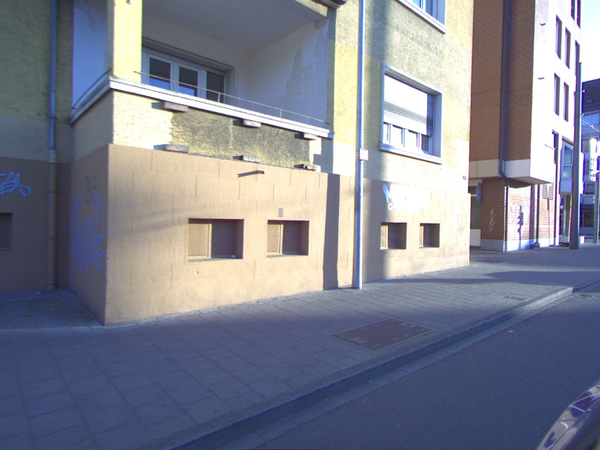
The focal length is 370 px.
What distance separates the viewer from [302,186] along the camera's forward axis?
21.8 ft

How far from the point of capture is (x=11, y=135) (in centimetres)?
578

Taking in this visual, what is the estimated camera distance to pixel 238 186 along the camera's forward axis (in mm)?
5719

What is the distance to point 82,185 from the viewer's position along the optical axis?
5608mm

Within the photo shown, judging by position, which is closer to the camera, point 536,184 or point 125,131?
point 125,131

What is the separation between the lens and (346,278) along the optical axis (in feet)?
24.7

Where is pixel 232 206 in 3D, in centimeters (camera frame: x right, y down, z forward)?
(-103, -28, 566)

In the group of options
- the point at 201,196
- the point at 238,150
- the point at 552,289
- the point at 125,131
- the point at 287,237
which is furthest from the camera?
the point at 552,289

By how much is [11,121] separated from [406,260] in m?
8.18

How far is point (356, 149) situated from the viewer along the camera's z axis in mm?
7454

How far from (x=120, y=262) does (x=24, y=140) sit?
319 cm

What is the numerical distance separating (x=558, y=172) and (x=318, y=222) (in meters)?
22.0

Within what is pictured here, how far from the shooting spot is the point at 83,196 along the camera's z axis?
5.51 m

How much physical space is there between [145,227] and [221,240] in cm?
130

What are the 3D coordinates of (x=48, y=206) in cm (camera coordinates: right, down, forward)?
(-424, -30, 607)

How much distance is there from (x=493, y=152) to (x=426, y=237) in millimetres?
9415

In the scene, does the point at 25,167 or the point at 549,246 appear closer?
the point at 25,167

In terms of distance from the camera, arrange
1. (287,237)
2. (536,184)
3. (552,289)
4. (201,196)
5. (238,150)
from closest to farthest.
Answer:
(201,196)
(238,150)
(287,237)
(552,289)
(536,184)

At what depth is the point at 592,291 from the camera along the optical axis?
8.31 m

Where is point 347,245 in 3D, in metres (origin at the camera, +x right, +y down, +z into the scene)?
(0.93, 0.40, 7.50)

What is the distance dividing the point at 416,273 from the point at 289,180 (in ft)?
14.5

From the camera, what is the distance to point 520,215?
729 inches
